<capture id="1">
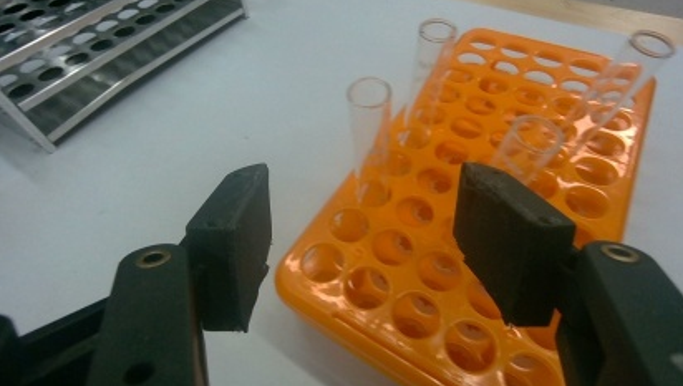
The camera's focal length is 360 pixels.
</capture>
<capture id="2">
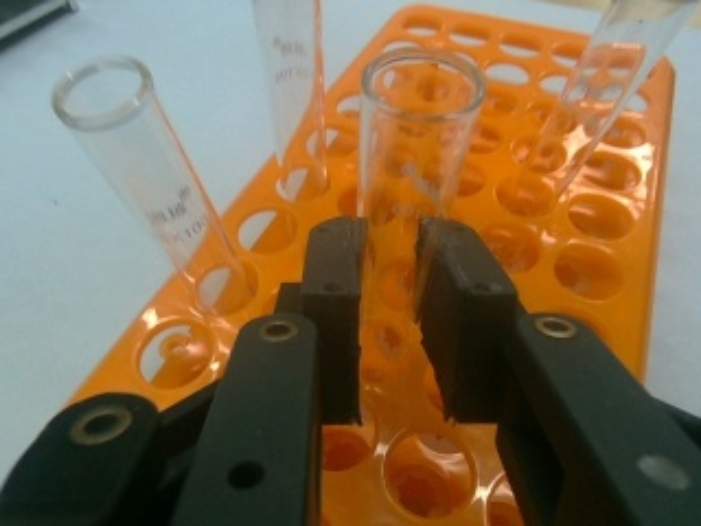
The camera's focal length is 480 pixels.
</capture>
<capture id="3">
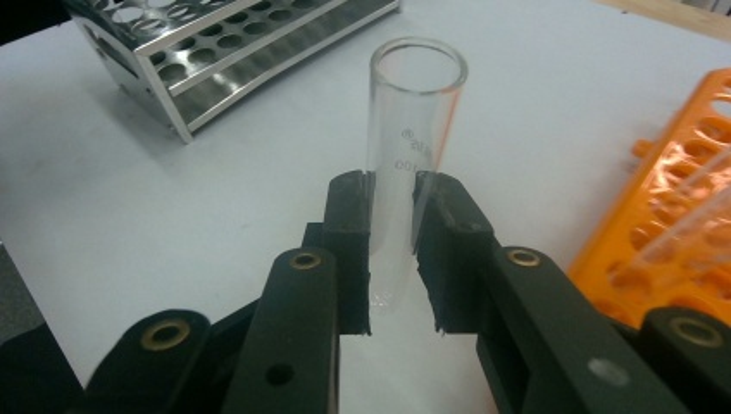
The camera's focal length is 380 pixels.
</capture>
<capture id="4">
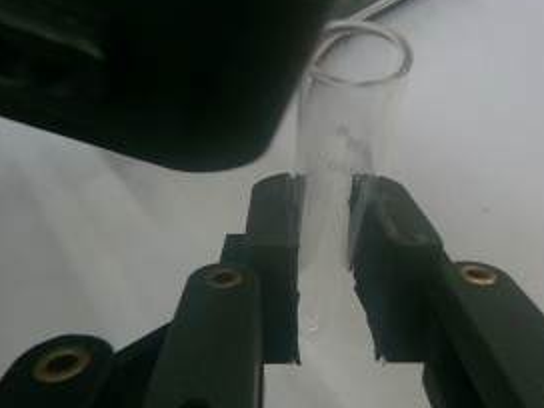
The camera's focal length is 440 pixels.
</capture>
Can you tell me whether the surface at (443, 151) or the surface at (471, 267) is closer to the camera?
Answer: Between the surface at (443, 151) and the surface at (471, 267), the one more in the foreground is the surface at (471, 267).
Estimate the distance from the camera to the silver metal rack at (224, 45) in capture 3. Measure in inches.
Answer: The distance between the lens and the silver metal rack at (224, 45) in capture 3 is 10in.
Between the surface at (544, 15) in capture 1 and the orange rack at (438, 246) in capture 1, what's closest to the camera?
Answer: Between the surface at (544, 15) in capture 1 and the orange rack at (438, 246) in capture 1, the lens is nearest to the orange rack at (438, 246) in capture 1.
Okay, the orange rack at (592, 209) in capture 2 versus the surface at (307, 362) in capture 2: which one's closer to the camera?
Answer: The orange rack at (592, 209) in capture 2 and the surface at (307, 362) in capture 2 differ in depth, and the closer of them is the surface at (307, 362) in capture 2.
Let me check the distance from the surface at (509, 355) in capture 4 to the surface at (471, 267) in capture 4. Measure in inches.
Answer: The distance from the surface at (509, 355) in capture 4 to the surface at (471, 267) in capture 4 is 1in.
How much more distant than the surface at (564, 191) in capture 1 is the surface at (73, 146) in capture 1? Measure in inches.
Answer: Along the optical axis, the surface at (73, 146) in capture 1 is offset behind the surface at (564, 191) in capture 1 by 4in.
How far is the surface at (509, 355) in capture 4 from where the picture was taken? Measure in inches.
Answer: Along the camera's viewing axis, the surface at (509, 355) in capture 4 is 2in out.
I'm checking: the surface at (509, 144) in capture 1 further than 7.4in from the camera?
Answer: No
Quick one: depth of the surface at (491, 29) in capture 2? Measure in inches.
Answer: The range from the camera to the surface at (491, 29) in capture 2 is 8in.
